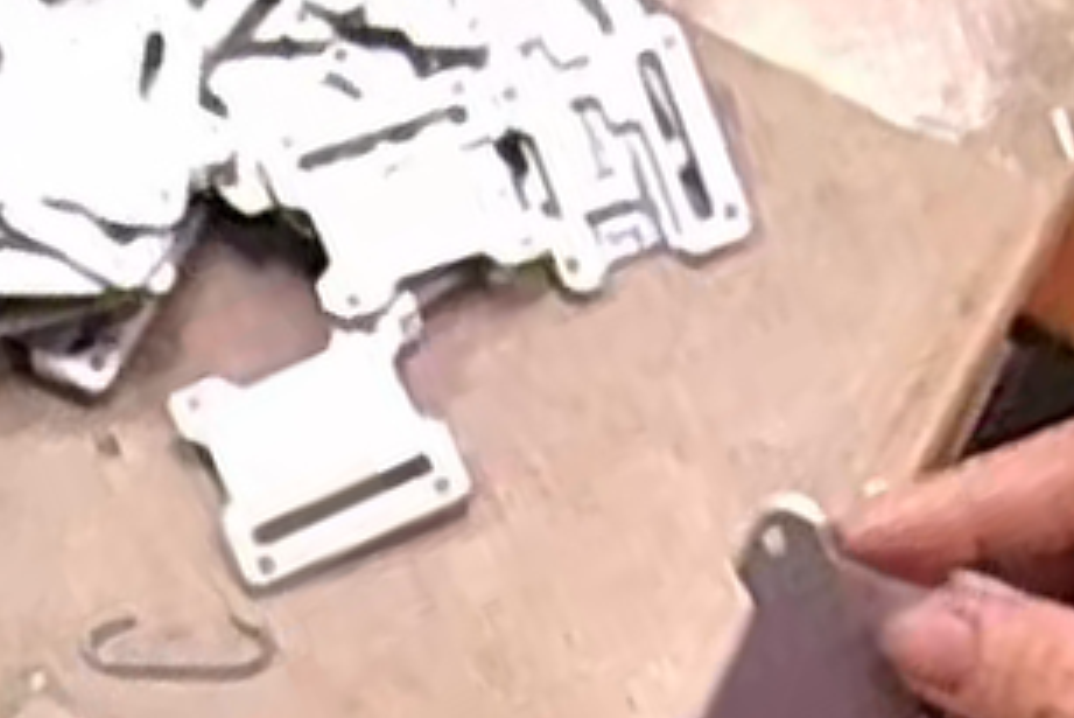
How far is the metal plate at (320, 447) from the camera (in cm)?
50.6
